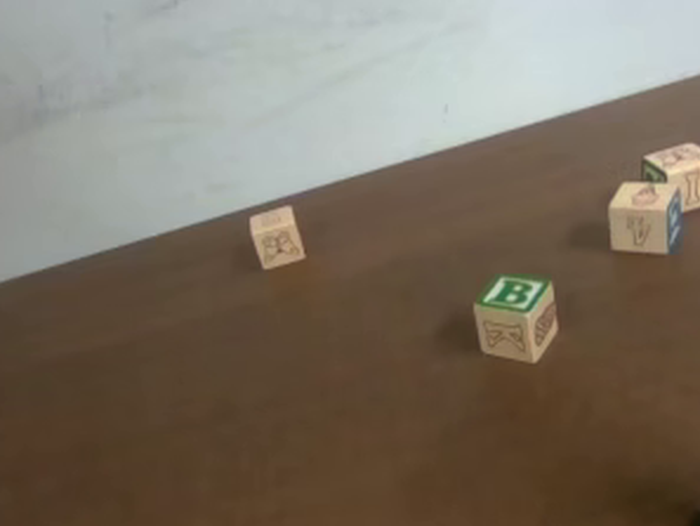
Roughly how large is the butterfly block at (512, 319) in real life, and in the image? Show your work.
Actual span: about 4.1 cm
Opposite edges: (474, 319), (557, 319)
Span in pixels = 557 - 474 = 83 px
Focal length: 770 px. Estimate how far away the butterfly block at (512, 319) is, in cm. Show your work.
Depth = focal length * actual span / span in pixels = 770 * 4.1 / 83 = 38.0 cm
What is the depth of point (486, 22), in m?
0.582
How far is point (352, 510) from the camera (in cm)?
33.0
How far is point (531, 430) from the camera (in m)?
0.342
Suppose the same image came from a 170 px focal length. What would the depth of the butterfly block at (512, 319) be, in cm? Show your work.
Depth = focal length * actual span / span in pixels = 170 * 4.1 / 83 = 8.4 cm
